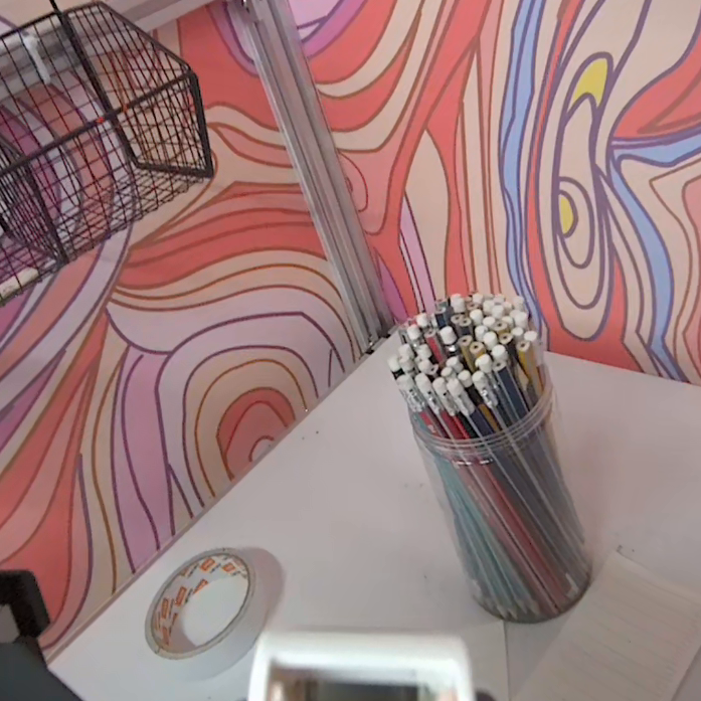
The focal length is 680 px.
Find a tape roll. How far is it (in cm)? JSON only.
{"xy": [209, 611], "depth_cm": 51.6}
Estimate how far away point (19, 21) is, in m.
0.514
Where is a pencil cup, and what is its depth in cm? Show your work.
Pixel: (504, 490)
Edges: (453, 529), (571, 499)
Size in the image = sqrt((571 - 453)^2 + (529 - 499)^2) = 122 px
Real size ≈ 7.3 cm
Distance = focal length * real size / size in the image = 680 * 7.3 / 122 = 40.7 cm
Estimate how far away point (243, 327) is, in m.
0.698
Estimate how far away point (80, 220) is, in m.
0.549
